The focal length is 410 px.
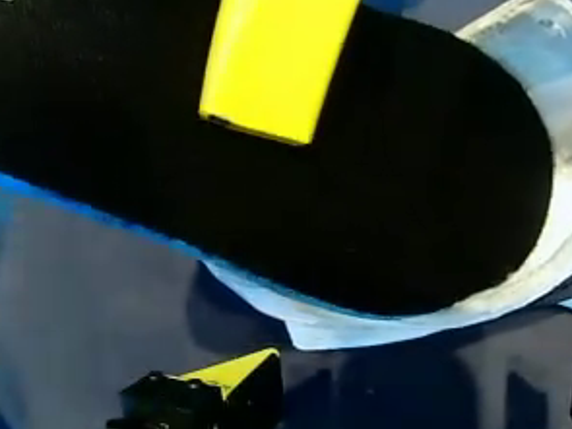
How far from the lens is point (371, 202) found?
2.85 inches

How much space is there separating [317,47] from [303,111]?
1.1 cm

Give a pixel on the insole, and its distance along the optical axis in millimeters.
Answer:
(171,121), 63 millimeters

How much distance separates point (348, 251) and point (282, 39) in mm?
38

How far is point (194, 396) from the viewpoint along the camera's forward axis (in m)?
0.081

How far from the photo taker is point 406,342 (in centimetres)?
18.1

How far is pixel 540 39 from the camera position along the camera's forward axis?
0.097 metres

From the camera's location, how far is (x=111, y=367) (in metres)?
0.226

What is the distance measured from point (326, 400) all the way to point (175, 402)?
0.124 metres

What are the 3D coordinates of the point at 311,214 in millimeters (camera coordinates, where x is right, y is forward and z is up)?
(4, 70, 0)

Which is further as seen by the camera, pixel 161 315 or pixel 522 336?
pixel 161 315

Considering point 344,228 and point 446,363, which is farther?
point 446,363

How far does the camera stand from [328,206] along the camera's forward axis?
0.071 m

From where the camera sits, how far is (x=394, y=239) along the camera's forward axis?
2.90 inches

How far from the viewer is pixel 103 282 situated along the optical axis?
0.246 meters

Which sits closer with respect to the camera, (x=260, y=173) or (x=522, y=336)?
(x=260, y=173)

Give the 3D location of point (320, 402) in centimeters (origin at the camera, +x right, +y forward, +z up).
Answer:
(1.2, 18.4, -9.1)
